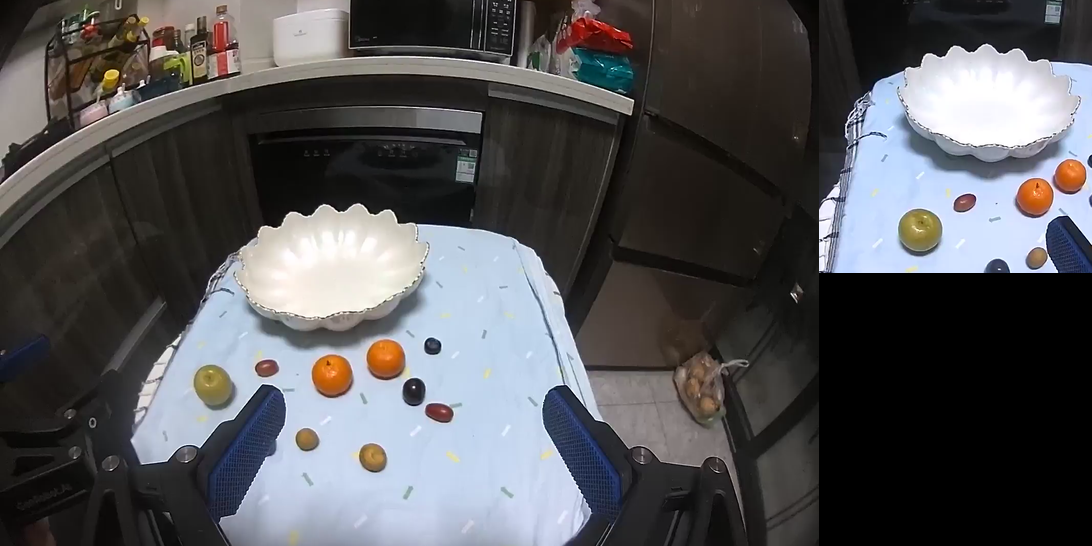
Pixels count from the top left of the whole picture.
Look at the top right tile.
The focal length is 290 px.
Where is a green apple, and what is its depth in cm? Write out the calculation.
Location: (920, 231)
Opposite edges: (898, 231), (942, 231)
Size in pixels = 942 - 898 = 44 px
Actual size ≈ 4.7 cm
Distance from the camera = focal length × actual size / size in pixels = 290 × 4.7 / 44 = 31.0 cm
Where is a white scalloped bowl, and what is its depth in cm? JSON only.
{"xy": [990, 102], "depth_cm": 50.3}
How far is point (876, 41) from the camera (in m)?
0.784
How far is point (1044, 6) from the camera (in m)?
0.654
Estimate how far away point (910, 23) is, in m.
0.736
